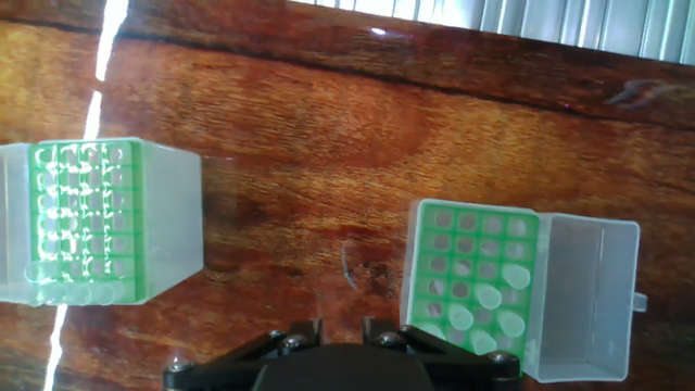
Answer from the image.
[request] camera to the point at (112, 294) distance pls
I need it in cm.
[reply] 36.4
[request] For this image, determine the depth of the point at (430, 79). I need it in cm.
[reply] 49.3
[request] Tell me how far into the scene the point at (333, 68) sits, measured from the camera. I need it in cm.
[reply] 49.7
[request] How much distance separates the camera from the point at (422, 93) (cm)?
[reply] 49.3
